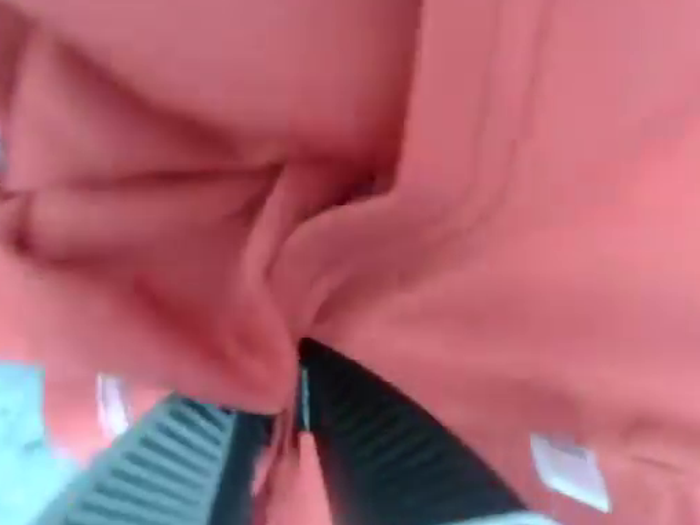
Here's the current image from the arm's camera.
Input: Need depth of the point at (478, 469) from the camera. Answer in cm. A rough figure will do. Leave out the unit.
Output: 9
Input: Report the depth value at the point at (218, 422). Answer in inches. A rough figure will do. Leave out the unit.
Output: 4
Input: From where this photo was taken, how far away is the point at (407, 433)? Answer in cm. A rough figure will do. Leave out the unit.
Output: 10
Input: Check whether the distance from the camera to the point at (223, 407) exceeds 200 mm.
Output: No
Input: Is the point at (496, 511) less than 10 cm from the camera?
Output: Yes
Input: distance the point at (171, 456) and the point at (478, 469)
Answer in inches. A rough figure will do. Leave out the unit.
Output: 2
